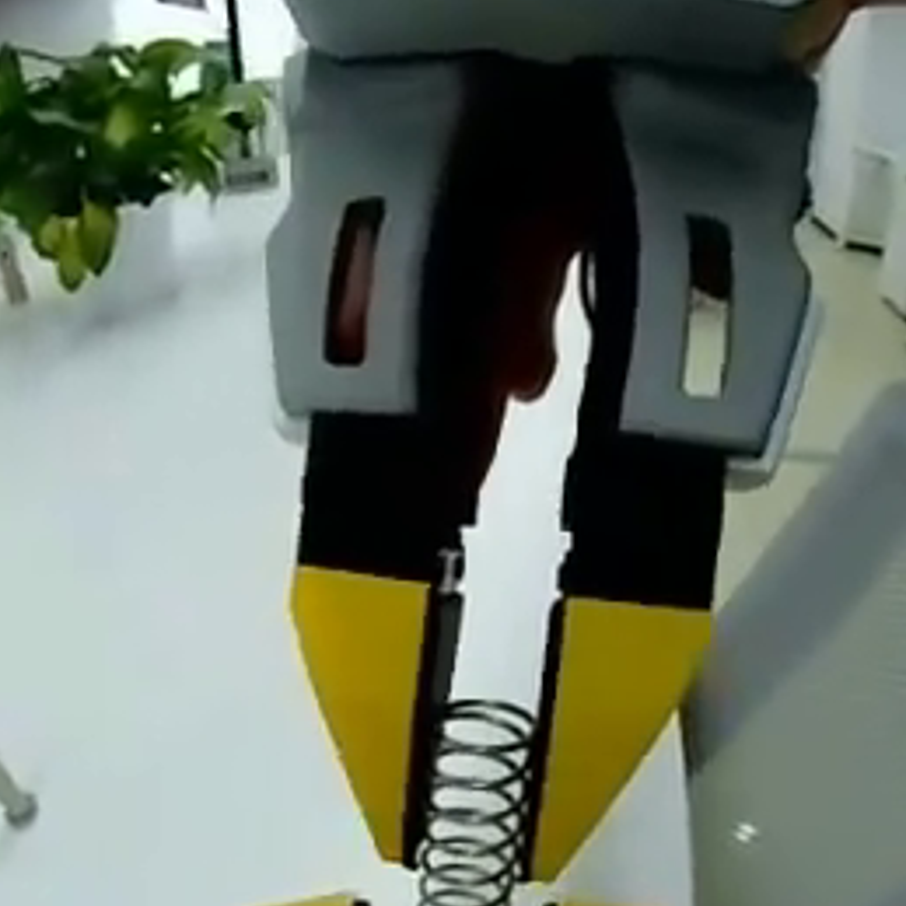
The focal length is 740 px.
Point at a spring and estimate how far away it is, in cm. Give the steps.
Pixel: (480, 757)
Opposite edges: (424, 833), (524, 850)
Size in pixels = √((524 − 424)² + (850 − 833)²) = 101 px
Real size ≈ 1.6 cm
Distance from the camera = focal length × real size ÷ size in pixels = 740 × 1.6 ÷ 101 = 11.7 cm
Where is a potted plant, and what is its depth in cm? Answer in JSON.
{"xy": [61, 145], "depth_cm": 53.7}
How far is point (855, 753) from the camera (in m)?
0.251
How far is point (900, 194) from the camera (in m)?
2.681
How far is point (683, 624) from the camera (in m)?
0.098
